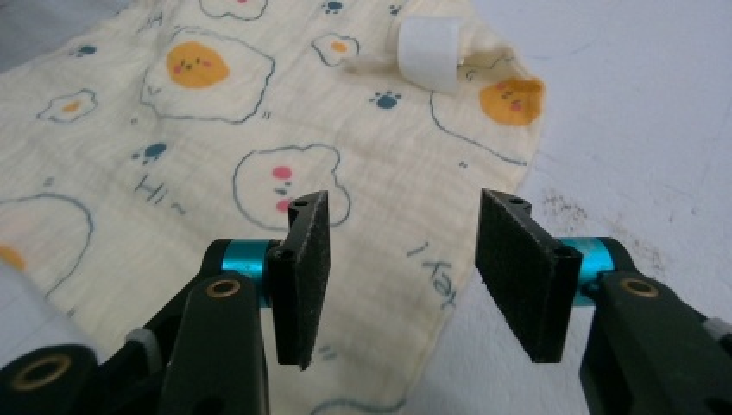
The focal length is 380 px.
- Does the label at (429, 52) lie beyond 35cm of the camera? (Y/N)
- N
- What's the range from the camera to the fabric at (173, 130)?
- about 19.6cm
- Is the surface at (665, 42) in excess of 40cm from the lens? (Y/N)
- N
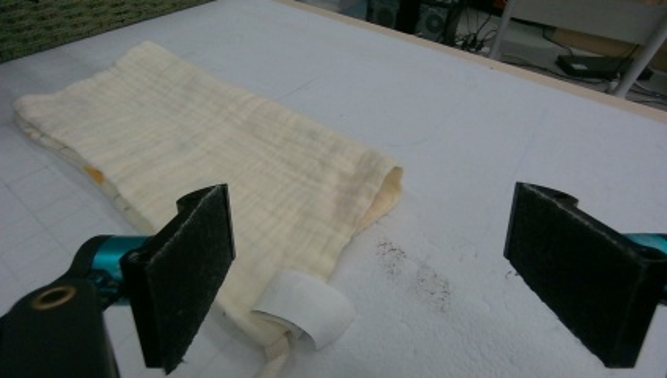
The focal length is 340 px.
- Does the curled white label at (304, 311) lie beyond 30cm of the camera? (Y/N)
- N
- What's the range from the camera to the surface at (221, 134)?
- about 27.7cm
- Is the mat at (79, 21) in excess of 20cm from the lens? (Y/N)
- Y
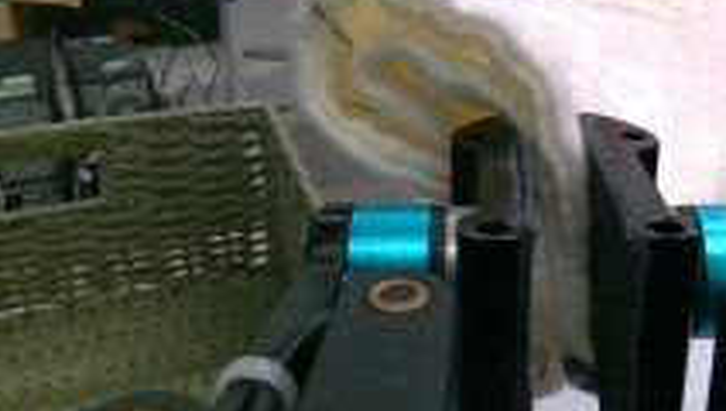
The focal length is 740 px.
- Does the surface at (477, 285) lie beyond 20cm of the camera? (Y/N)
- N
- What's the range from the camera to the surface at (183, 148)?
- about 43.5cm
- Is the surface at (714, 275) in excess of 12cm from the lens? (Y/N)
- N
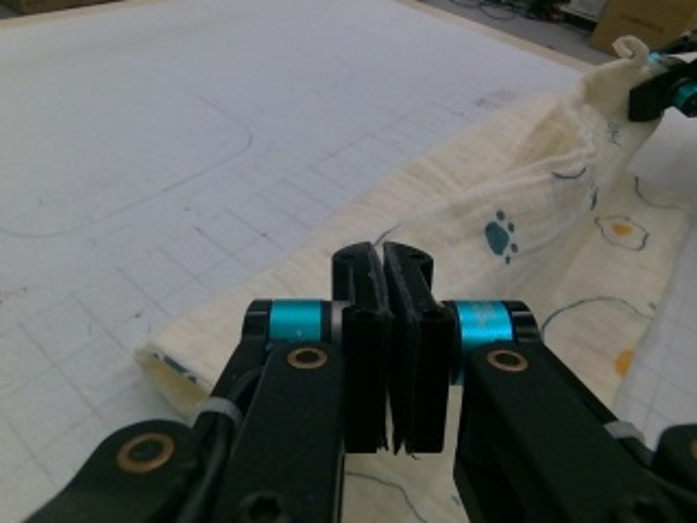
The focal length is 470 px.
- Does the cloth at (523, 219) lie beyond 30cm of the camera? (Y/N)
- N
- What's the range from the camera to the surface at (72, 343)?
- about 15.9cm
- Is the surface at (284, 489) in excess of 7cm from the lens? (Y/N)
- N
